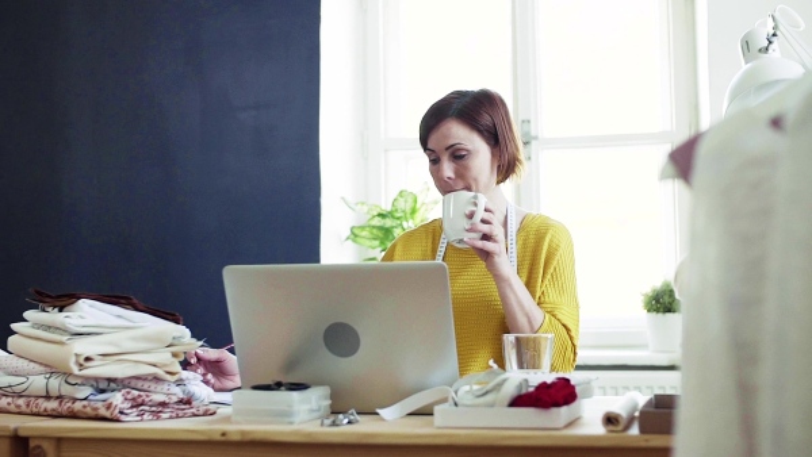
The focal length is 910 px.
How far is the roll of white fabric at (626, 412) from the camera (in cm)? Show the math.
Edges: (641, 394), (606, 430)
True size ≈ 6.7 cm
Size in the image = √((641 - 606)² + (430 - 394)²) = 50 px
Distance = focal length · true size / size in the image = 910 · 6.7 / 50 = 121.9 cm
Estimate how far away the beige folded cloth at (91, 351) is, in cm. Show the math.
Edges: (7, 347), (198, 347)
True size ≈ 33.0 cm
Size in the image = 198 - 7 = 191 px
Distance = focal length · true size / size in the image = 910 · 33.0 / 191 = 157.2 cm
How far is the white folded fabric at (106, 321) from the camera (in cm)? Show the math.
Edges: (23, 318), (182, 325)
True size ≈ 28.4 cm
Size in the image = √((182 - 23)² + (325 - 318)²) = 159 px
Distance = focal length · true size / size in the image = 910 · 28.4 / 159 = 162.5 cm
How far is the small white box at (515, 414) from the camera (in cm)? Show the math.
Edges: (433, 417), (582, 414)
True size ≈ 20.3 cm
Size in the image = √((582 - 433)² + (417 - 414)²) = 149 px
Distance = focal length · true size / size in the image = 910 · 20.3 / 149 = 124.0 cm
